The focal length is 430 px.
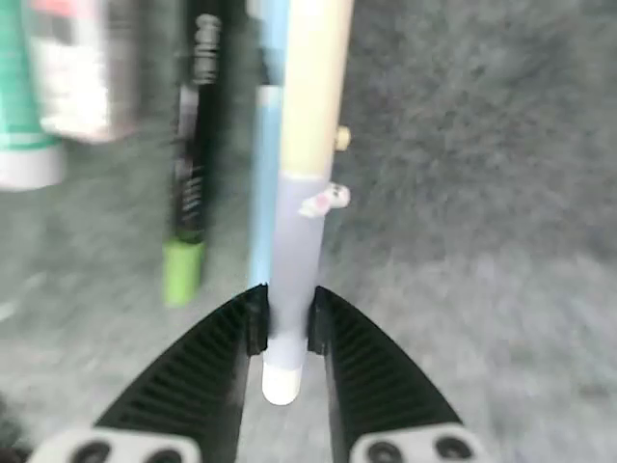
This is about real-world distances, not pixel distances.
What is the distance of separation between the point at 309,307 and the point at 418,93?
0.217 feet

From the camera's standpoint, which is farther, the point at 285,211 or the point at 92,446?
the point at 285,211

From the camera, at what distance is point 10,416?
0.210 meters

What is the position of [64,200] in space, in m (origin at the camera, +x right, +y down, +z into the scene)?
(-0.083, -0.010, 0.142)

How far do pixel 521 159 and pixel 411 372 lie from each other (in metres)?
0.062

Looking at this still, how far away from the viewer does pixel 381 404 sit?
0.088 m

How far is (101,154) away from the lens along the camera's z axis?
13.2 centimetres

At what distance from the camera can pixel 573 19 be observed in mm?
96

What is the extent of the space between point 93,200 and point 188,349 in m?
0.070

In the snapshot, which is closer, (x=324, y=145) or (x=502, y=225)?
(x=324, y=145)

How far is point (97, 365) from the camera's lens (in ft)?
0.593

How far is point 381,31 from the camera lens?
10.3 cm

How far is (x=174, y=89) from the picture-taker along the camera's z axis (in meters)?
0.119

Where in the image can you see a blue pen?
(265, 163)

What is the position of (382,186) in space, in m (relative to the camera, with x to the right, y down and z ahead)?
(0.018, -0.013, 0.123)

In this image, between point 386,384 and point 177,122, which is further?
point 177,122

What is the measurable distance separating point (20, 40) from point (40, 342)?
0.126 m

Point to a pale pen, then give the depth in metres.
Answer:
(308, 115), 0.095 metres

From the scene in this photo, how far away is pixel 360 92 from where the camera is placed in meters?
0.111
